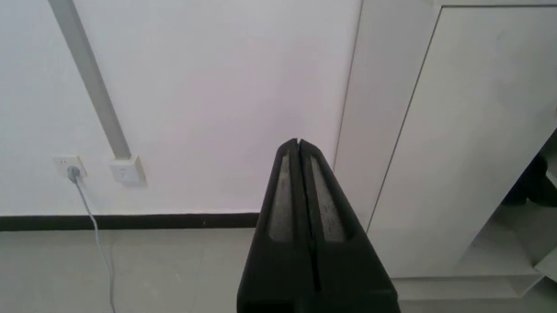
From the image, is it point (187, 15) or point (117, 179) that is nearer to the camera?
point (187, 15)

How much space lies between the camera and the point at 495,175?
588 mm

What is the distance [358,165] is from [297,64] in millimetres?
284

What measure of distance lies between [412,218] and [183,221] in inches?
28.09

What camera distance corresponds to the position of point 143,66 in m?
0.697

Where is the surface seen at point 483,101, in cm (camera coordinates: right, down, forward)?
(32.6, -8.8, 47.4)

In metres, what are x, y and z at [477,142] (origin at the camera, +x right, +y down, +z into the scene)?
(0.352, -0.024, 0.527)

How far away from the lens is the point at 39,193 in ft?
2.920

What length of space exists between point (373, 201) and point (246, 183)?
0.436 m

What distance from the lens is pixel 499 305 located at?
3.092ft

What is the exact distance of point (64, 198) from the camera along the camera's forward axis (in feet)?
2.987

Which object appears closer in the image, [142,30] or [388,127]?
[388,127]

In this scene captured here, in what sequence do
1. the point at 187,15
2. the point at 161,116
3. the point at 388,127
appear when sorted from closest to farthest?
the point at 388,127
the point at 187,15
the point at 161,116

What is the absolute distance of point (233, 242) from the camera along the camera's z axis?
1006mm

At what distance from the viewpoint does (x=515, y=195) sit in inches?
29.35

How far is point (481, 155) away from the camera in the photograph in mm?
548

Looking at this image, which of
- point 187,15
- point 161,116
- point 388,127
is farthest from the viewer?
point 161,116

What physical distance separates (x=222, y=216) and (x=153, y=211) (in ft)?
0.752

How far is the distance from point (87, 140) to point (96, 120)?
0.076m

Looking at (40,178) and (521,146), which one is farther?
(40,178)

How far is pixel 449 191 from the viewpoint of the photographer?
606mm

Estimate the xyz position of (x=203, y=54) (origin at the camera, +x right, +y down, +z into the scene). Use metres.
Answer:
(-0.177, -0.238, 0.694)

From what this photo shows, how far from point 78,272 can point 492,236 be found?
131.5 centimetres
